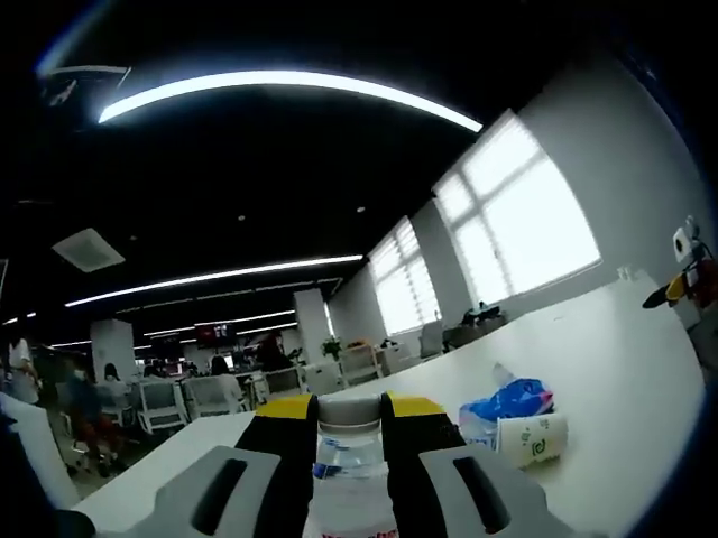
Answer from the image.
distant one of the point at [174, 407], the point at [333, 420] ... The point at [174, 407]
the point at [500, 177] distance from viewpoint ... 221cm
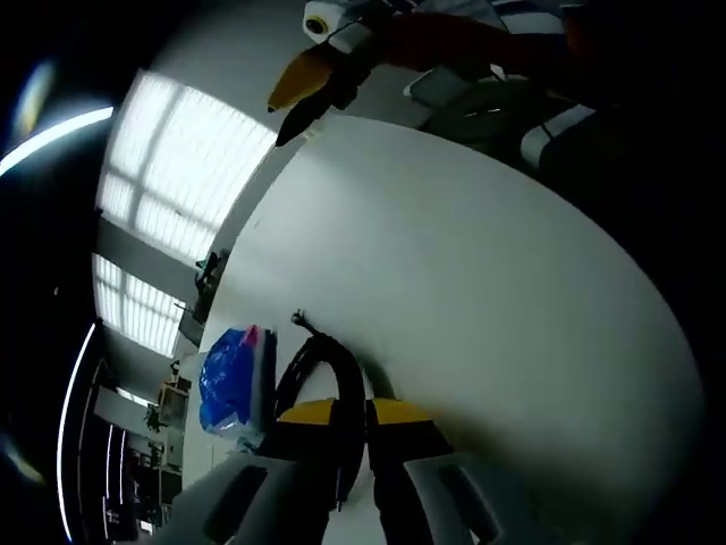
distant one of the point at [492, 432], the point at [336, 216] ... The point at [336, 216]
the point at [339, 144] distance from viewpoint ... 55cm
